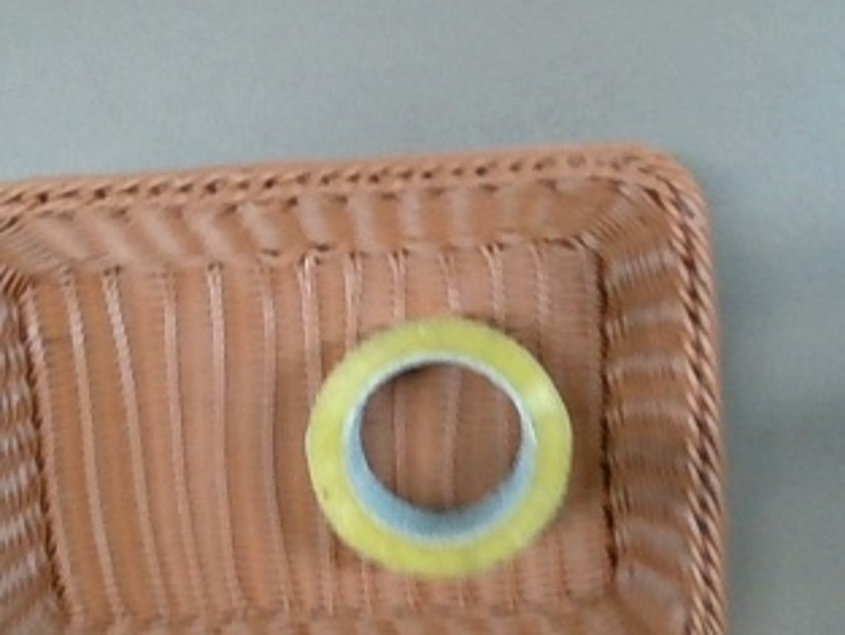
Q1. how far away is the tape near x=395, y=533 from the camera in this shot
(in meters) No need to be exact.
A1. 0.45

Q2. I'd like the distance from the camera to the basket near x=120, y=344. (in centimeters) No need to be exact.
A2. 50

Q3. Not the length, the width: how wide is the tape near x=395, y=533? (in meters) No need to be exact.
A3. 0.11

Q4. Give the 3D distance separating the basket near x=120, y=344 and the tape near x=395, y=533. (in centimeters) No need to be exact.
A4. 16

